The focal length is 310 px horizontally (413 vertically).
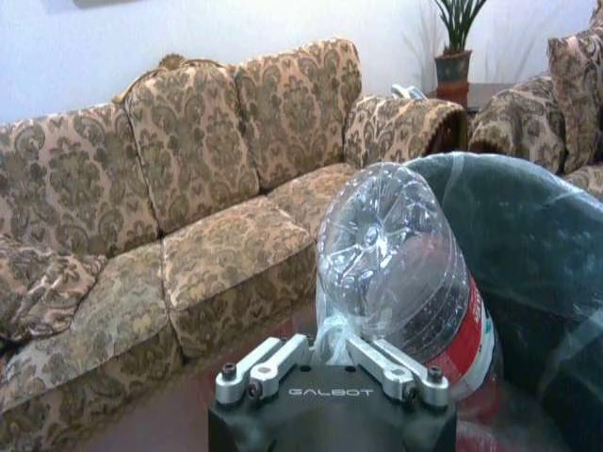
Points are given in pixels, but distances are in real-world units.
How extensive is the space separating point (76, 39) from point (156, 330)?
1227mm

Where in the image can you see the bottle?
(397,274)

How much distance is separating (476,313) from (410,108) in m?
1.414

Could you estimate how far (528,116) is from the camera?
1.219 meters

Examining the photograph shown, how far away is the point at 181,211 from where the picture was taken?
1515 millimetres

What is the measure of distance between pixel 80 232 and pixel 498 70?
3.179m

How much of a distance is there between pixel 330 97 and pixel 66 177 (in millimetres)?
1321

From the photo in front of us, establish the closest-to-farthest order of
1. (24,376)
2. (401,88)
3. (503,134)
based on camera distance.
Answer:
(24,376) → (503,134) → (401,88)

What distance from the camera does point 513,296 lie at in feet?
0.802

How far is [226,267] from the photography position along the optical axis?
1106mm

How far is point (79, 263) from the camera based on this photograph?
122.5 centimetres

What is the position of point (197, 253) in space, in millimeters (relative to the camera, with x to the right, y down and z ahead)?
(-432, 75, 1231)

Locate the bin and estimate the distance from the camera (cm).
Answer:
(542, 245), 22.6 cm

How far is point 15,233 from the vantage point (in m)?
1.259

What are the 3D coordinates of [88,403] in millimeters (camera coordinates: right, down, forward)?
(-671, 406, 941)

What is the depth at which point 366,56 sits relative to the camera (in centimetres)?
218.8

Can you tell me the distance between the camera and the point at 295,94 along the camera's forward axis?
5.504 ft

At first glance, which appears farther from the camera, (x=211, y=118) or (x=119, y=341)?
(x=211, y=118)

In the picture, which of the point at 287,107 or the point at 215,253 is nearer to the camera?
the point at 215,253
